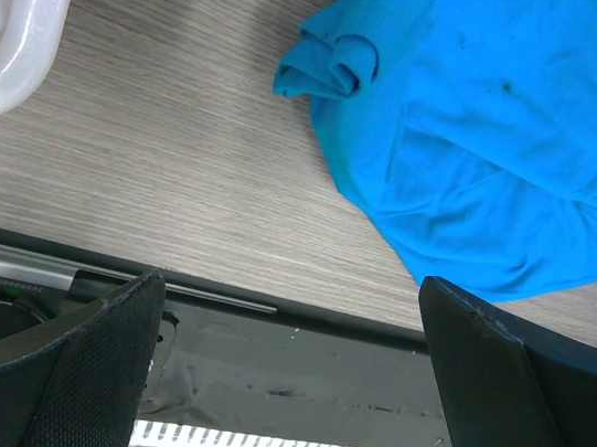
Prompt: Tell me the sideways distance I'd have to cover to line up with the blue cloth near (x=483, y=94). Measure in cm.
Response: Just about 11.9 cm to the right.

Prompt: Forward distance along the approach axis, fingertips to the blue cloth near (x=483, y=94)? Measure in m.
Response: About 0.163 m.

